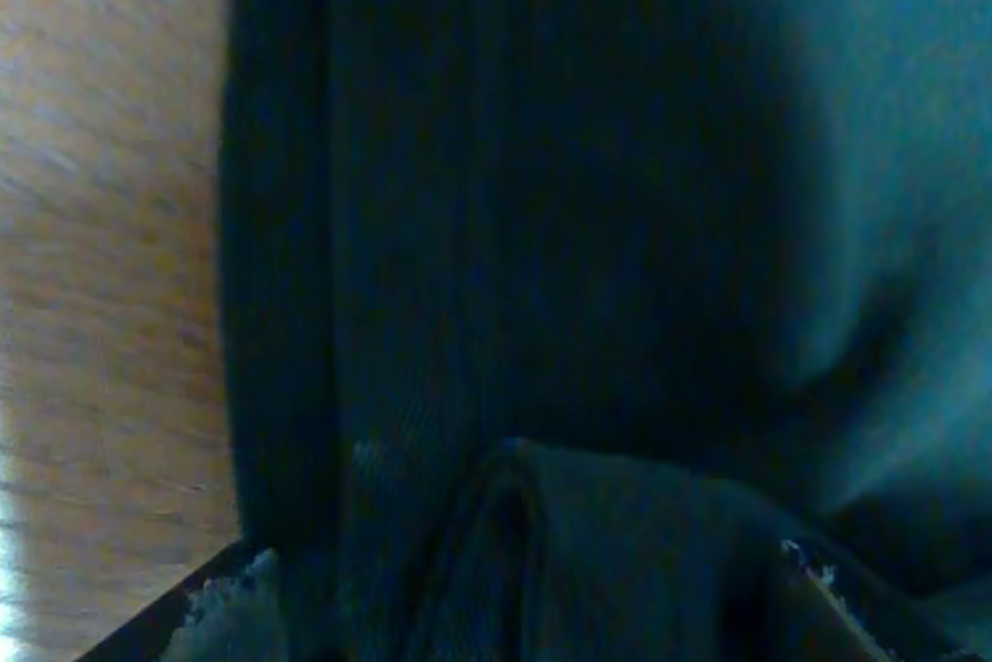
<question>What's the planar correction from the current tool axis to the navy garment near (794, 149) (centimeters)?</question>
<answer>It's 3.7 centimeters to the right and 3.7 centimeters up in the gripper's frame.</answer>
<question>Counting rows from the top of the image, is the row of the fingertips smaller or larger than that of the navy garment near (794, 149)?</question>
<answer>The row number is larger for the fingertips.</answer>
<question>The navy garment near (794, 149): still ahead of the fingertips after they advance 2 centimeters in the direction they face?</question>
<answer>Yep</answer>
